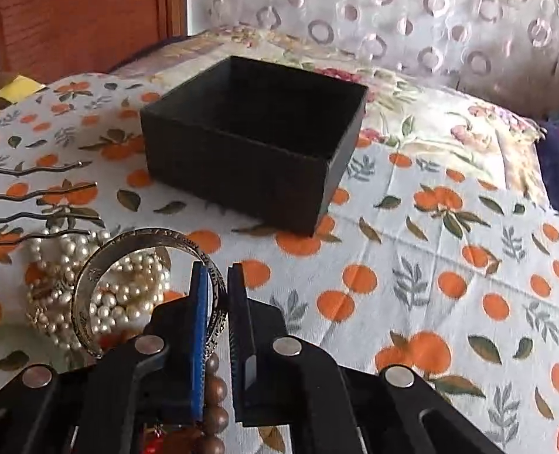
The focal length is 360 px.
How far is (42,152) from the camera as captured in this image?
0.262 metres

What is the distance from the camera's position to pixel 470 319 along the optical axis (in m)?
0.190

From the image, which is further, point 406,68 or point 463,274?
point 406,68

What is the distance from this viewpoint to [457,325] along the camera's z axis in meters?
0.187

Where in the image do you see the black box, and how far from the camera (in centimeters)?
[255,148], 19.3 centimeters

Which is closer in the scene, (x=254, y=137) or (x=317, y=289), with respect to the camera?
(x=317, y=289)

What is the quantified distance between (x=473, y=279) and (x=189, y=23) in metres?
2.431

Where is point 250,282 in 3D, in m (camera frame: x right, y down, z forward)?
(-0.015, 0.030, 0.198)

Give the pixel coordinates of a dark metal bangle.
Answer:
(126,277)

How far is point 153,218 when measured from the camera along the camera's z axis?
0.223 m

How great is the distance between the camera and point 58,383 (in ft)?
0.212

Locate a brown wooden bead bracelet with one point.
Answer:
[202, 441]

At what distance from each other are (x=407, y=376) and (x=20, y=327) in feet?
0.602

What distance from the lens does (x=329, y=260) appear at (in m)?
0.214

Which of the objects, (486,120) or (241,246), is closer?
(241,246)

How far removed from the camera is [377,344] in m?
0.177

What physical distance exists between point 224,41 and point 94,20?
48.7cm

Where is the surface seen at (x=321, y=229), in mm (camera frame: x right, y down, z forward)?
(27, 2, 232)

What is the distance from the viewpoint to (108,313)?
0.159 meters

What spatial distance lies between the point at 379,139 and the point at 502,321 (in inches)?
28.02
